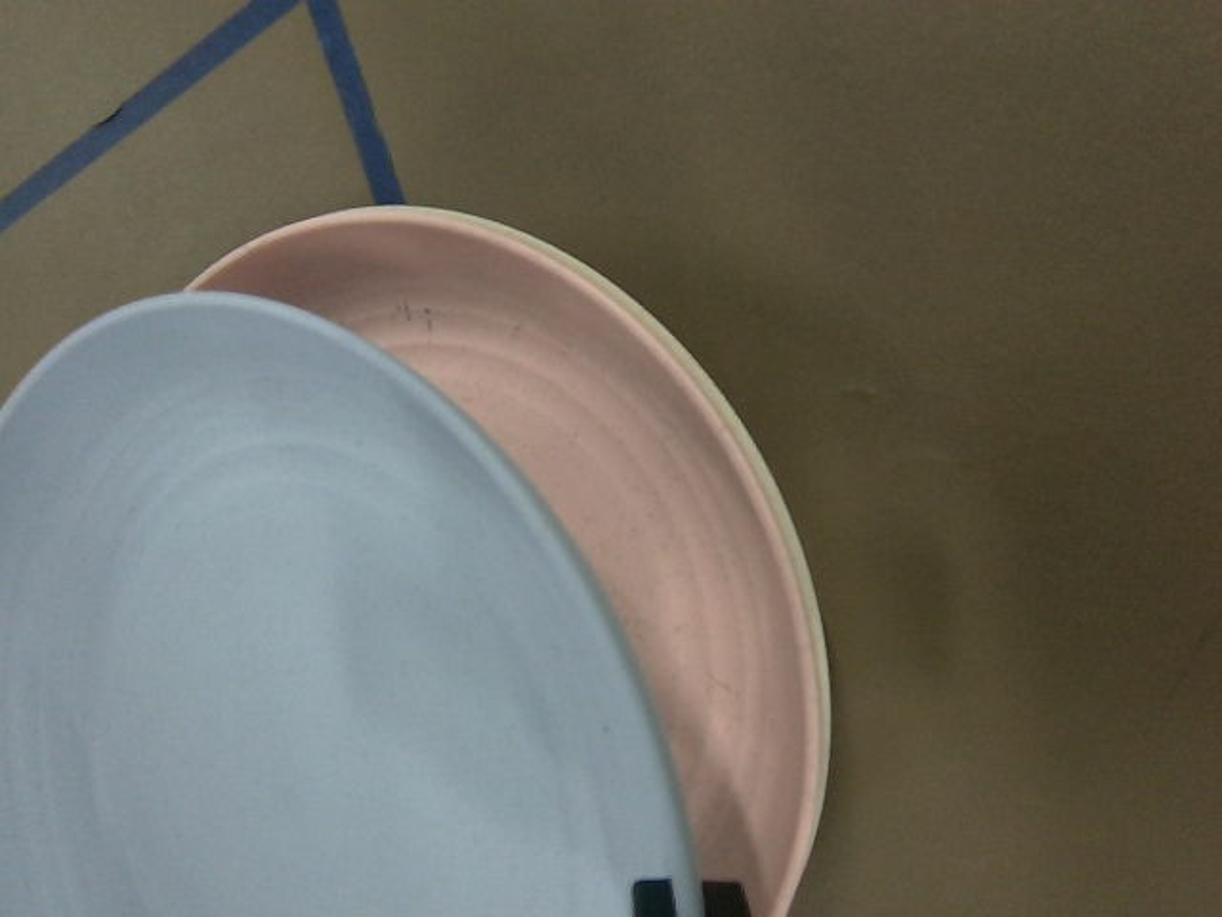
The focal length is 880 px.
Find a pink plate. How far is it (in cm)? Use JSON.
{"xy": [621, 430], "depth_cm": 21.1}
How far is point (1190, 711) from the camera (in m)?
0.184
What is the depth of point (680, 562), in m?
0.208
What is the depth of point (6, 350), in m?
0.330
